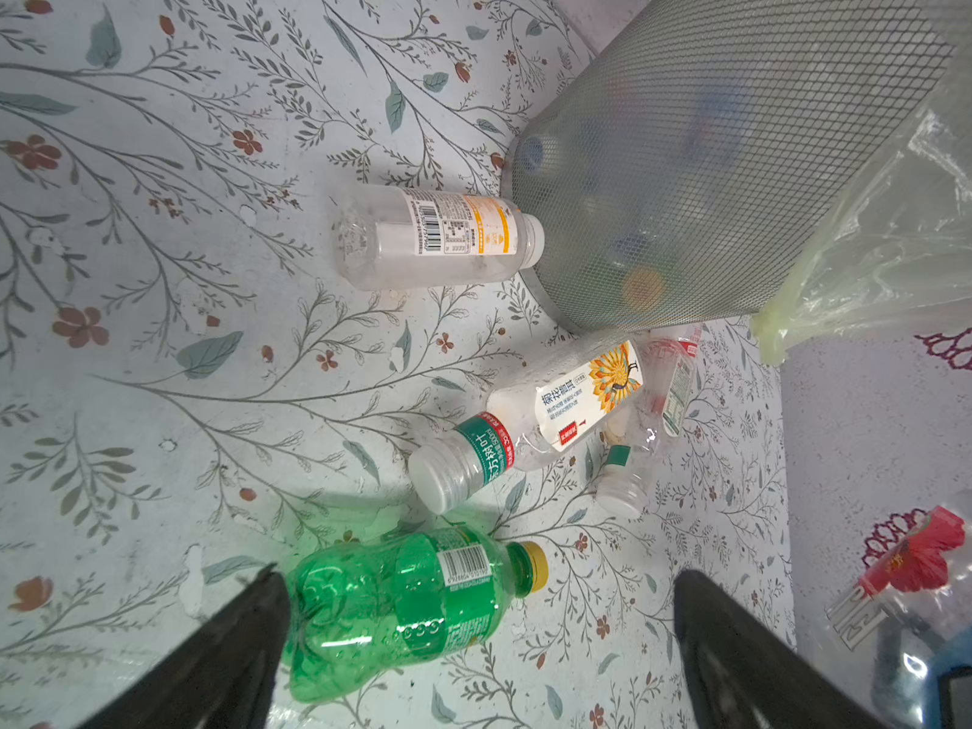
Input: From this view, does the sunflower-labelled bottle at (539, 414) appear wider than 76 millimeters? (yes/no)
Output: No
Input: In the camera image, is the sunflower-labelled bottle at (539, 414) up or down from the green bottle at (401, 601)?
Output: Up
